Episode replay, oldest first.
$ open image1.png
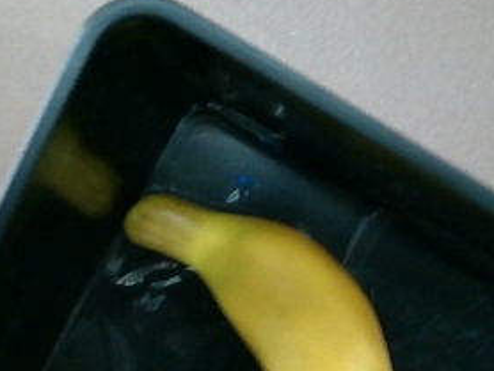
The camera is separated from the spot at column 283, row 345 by 0.200 m.
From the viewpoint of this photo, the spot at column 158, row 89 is 0.190 m away.
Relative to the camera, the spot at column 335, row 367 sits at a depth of 0.198 m.
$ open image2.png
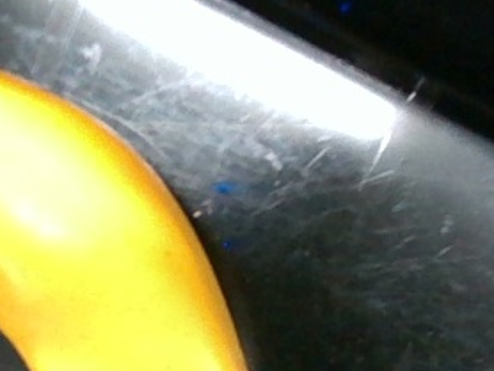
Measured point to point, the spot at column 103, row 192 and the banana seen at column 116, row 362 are 0.027 m apart.
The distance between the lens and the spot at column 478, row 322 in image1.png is 0.233 m.
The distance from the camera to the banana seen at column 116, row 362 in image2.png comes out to 0.105 m.
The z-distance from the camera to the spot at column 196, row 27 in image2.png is 0.144 m.
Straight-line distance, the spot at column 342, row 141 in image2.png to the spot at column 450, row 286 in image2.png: 0.039 m.
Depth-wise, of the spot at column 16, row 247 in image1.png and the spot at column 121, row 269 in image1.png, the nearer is the spot at column 16, row 247 in image1.png.
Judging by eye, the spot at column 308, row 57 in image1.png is 0.231 m from the camera.
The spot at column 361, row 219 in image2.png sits 0.144 m from the camera.
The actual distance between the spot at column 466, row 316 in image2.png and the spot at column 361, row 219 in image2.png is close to 0.031 m.
